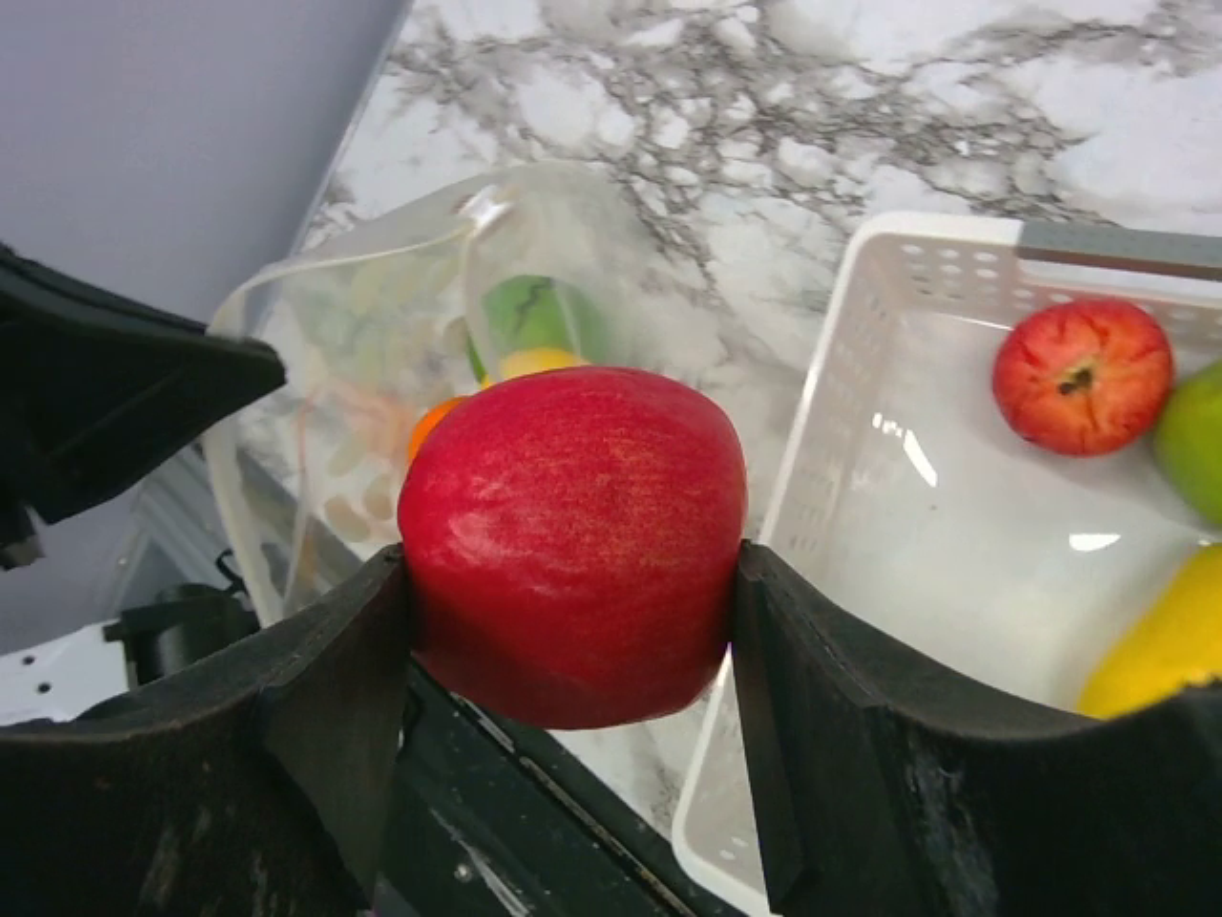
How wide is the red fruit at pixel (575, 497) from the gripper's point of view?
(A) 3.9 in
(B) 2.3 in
(B) 2.3 in
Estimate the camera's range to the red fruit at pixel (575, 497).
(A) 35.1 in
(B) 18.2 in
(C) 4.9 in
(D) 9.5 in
(C) 4.9 in
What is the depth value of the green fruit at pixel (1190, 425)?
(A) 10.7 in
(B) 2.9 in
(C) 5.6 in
(A) 10.7 in
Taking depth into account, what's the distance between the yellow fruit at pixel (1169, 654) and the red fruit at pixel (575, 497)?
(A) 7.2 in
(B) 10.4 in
(B) 10.4 in
